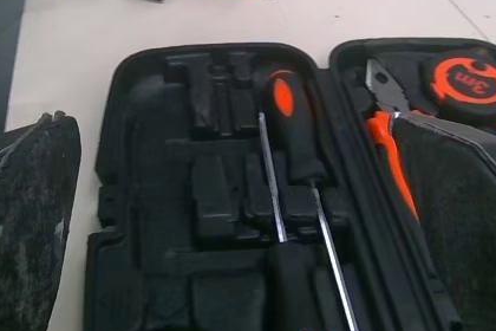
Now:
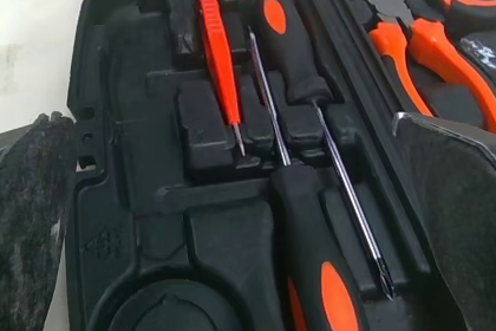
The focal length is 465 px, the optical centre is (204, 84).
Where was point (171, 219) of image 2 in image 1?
[177, 282]
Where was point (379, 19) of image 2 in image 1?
[378, 108]
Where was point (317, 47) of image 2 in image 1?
[319, 131]
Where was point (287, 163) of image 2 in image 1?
[283, 240]
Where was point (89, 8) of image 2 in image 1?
[119, 78]
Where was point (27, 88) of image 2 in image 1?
hidden
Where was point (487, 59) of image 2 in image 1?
hidden
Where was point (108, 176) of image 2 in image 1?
[124, 239]
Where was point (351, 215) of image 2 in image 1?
[335, 293]
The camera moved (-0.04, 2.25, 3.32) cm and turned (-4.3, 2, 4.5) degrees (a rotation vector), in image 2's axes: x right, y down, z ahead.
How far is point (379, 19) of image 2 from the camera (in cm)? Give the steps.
In image 1: (378, 108)
Lens distortion: small
With the camera's turn undone = (378, 108) rotated by (4.3, -2, -4.5) degrees = (360, 60)
Disparity in y = 60 - 19 = 41 px
Pixels from centre = 60 - 84 = -24 px
Depth = (focal length · move down - pixels from centre · move ahead) / disparity = (465 · 2.25 - (-24) · 3.32) / 41 = (1046.25 - (-79.68)) / 41 = 1125.93 / 41 = 27.5 cm
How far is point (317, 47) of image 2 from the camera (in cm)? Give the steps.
In image 1: (319, 131)
Lens distortion: small
With the camera's turn undone = (319, 131) rotated by (4.3, -2, -4.5) degrees = (303, 87)
Disparity in y = 87 - 47 = 40 px
Pixels from centre = 87 - 84 = 3 px
Depth = (focal length · move down - pixels from centre · move ahead) / disparity = (465 · 2.25 - 3 · 3.32) / 40 = (1046.25 - 9.96) / 40 = 1036.29 / 40 = 25.9 cm
